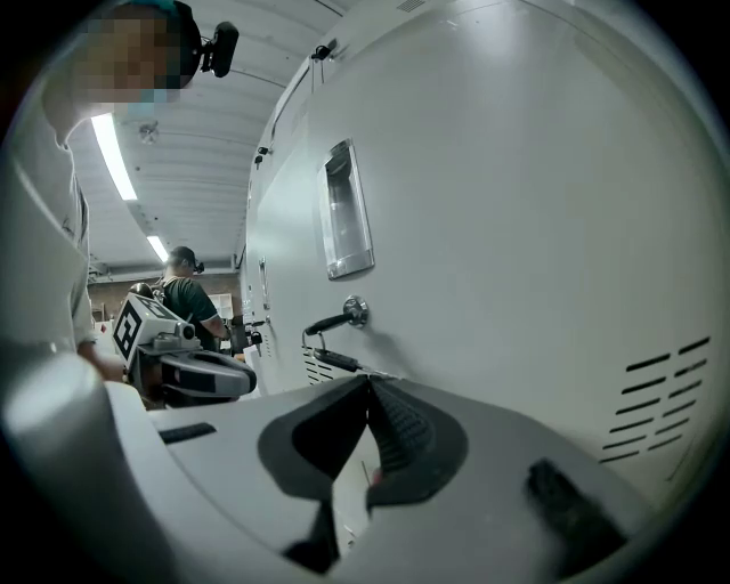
how far away is pixel [431, 165] from the camera in this shot
I need it in inches.
3.5
Taking 5.7 inches as the threshold, is pixel [488, 337] beyond it from the camera?
No.
Tell me how far into the scene pixel [520, 286] sits, measured from the camera. I need it in inches.
2.6
Tell me the distance from the viewpoint to pixel [229, 372]. I need it in inches.
5.3
